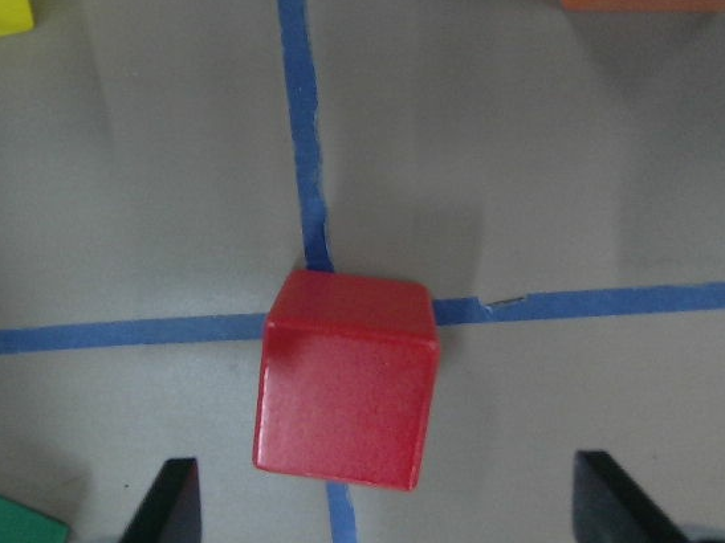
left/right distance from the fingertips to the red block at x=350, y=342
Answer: 0.8 cm left.
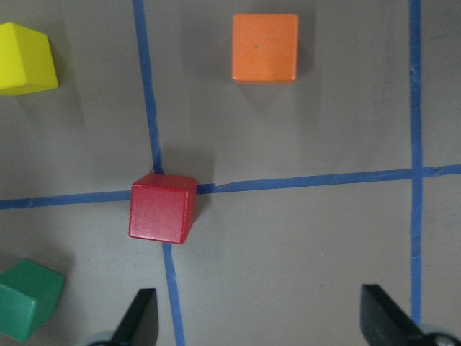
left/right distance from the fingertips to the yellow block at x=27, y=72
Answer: 18.4 cm left.
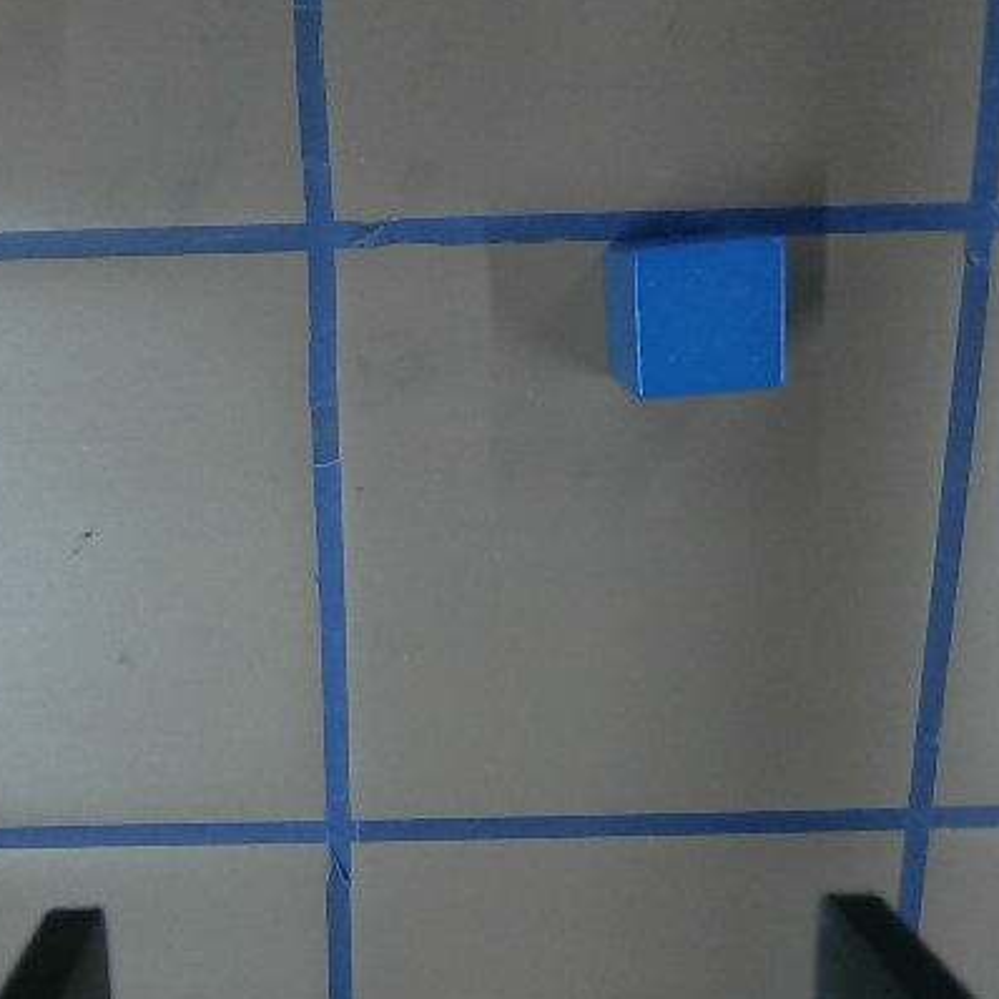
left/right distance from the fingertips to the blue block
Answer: 9.2 cm right.
